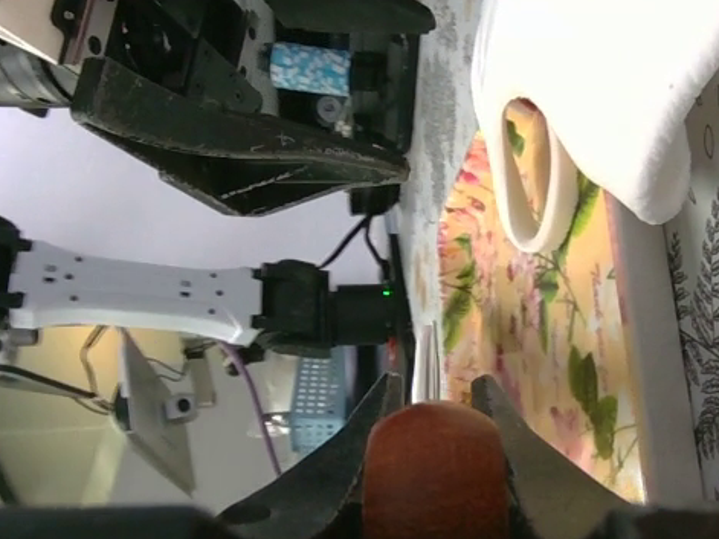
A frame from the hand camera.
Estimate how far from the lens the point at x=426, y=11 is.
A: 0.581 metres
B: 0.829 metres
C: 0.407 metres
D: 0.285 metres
D
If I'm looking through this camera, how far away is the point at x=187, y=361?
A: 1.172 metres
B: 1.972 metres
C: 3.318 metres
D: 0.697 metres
A
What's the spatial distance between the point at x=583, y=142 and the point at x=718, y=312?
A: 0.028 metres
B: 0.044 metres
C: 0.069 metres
B
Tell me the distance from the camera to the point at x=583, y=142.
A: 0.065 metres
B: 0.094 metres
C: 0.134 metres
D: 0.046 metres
C
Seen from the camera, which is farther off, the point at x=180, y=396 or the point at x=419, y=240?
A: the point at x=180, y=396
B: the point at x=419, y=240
A
